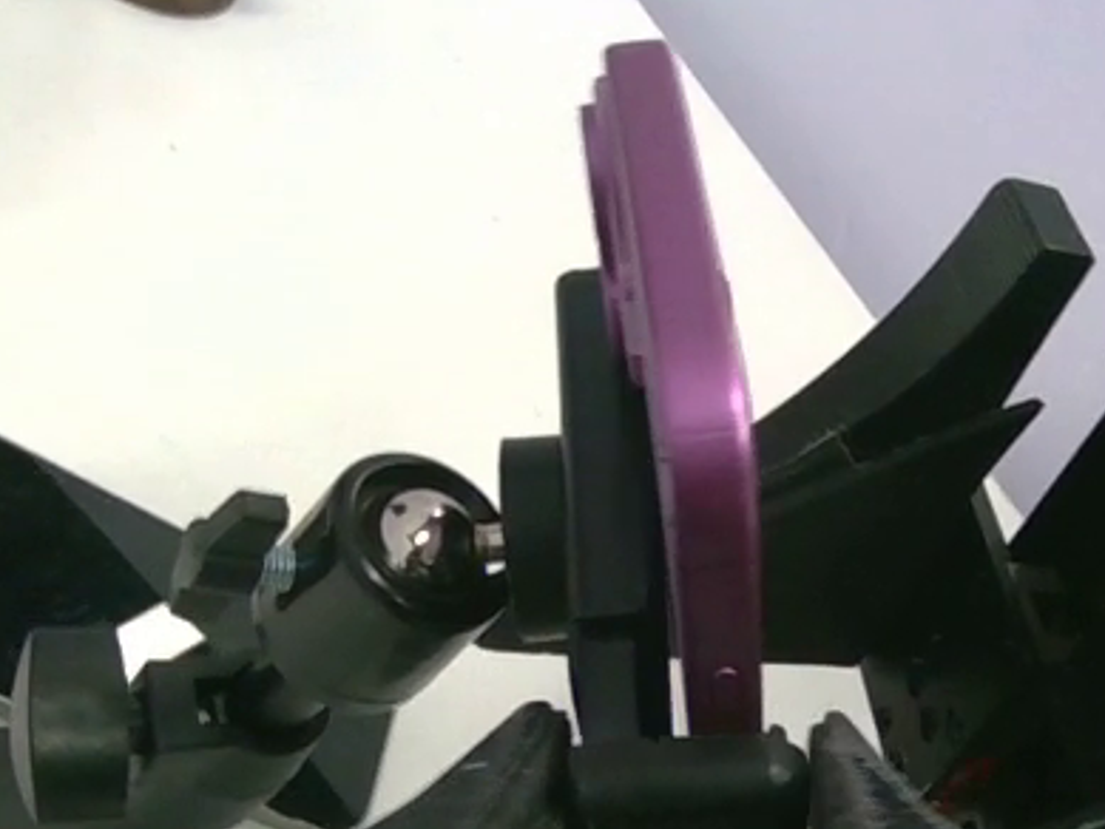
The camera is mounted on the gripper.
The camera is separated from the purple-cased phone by 11.4 cm.
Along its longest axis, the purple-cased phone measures 7.2 cm.
